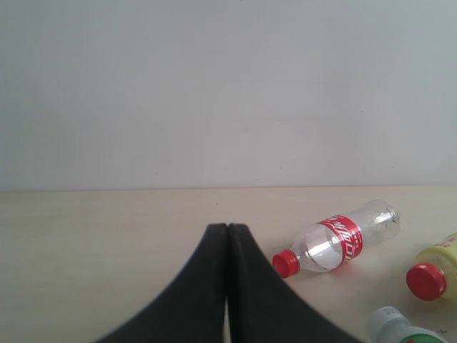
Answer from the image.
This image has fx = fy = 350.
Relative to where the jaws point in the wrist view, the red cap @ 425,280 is eight inches down.
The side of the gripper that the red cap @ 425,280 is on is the right.
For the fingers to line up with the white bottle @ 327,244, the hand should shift five inches right.
